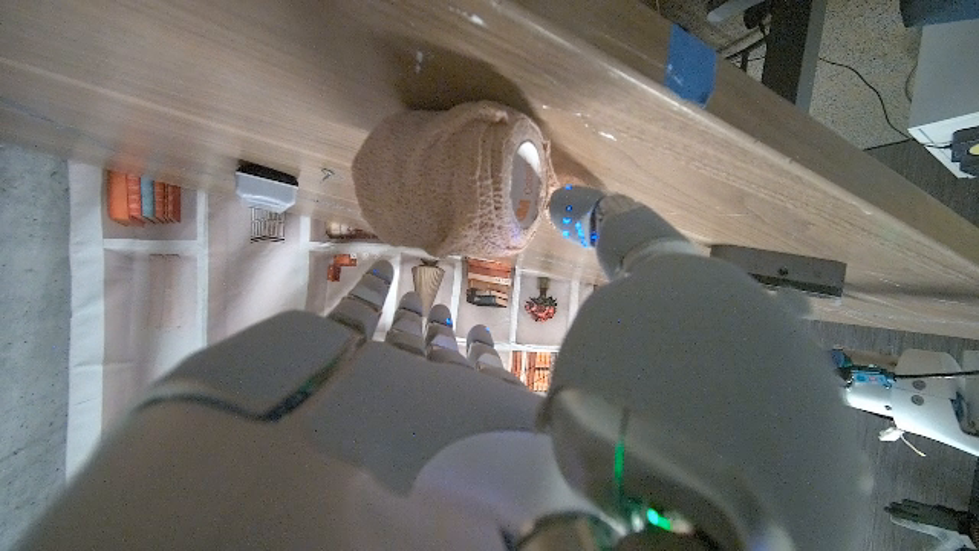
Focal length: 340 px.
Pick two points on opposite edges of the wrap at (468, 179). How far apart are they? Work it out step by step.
Physical size ≈ 9.2 cm
Edge pixels: (354, 179), (556, 179)
Apparent size = 556 − 354 = 202 px
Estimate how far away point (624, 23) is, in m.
0.111
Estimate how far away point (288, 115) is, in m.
0.205
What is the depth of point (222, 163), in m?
0.366
